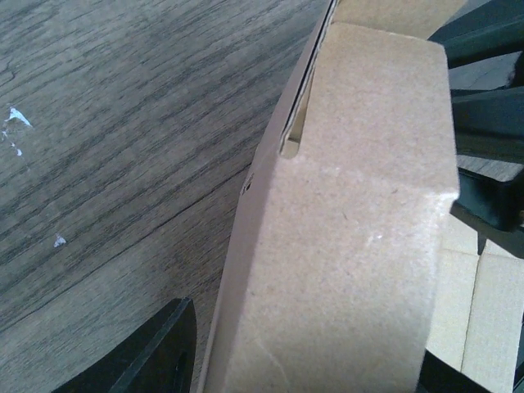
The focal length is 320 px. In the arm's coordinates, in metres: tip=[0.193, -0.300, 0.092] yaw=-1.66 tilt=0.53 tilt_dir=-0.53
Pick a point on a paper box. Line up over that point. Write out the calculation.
Paper box: at (324, 309)
Going straight down, the gripper lands at: (229, 268)
Gap right in the picture ≈ -0.003 m
Gap up in the picture ≈ 0.016 m, after correcting for the viewing angle (in raw pixels, the point is below the landing spot)
Picture right, in the arm's axes = (cos(yaw), sin(yaw)) = (cos(-1.66), sin(-1.66)) = (-0.089, -0.996)
Picture up, in the arm's axes = (-sin(yaw), cos(yaw)) = (0.996, -0.089)
Move = gap right × picture right + gap up × picture up = -0.003 × (-0.089, -0.996) + 0.016 × (0.996, -0.089) = (0.016, 0.002) m
Target = tip + move = (0.193, -0.300) + (0.016, 0.002) = (0.209, -0.298) m
Distance to move = √(0.016² + 0.002²) = 0.016 m
Already lined up (within 0.02 m)? 0.016 < 0.02, so yes
